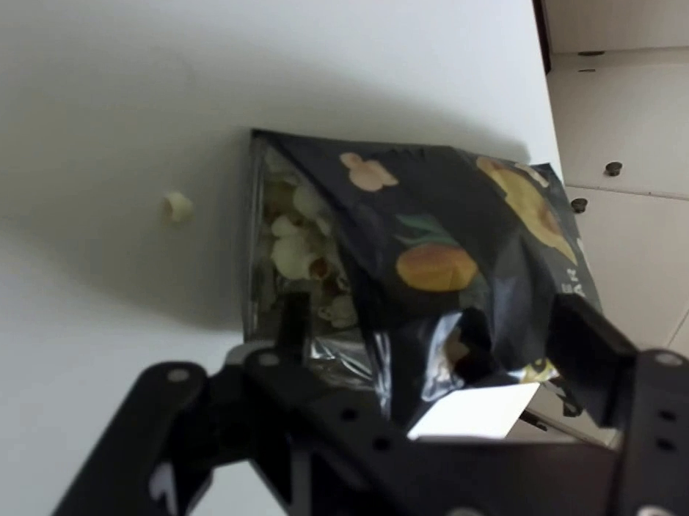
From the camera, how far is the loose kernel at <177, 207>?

0.156 metres or so.

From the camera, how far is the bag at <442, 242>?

0.158 metres or so.

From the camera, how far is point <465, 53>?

0.230 metres or so.

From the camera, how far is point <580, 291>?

0.207 metres or so.

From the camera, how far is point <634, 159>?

1.036 metres or so.

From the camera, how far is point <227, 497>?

0.198 metres or so.

